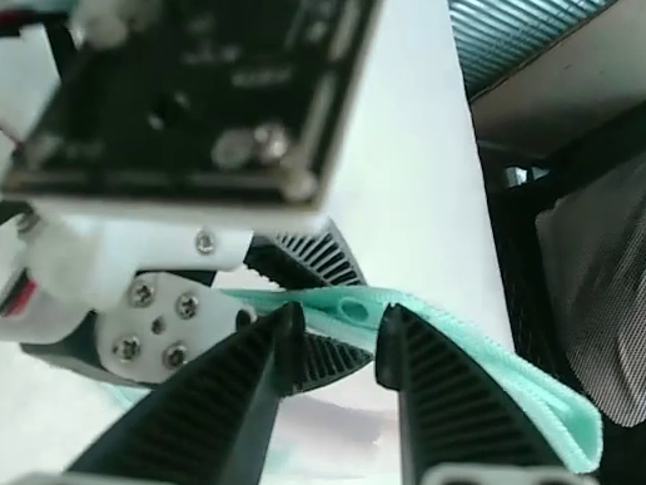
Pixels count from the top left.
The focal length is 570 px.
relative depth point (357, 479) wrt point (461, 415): 11.9 inches
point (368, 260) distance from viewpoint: 17.5 inches
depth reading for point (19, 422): 10.7 inches
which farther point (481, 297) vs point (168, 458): point (481, 297)
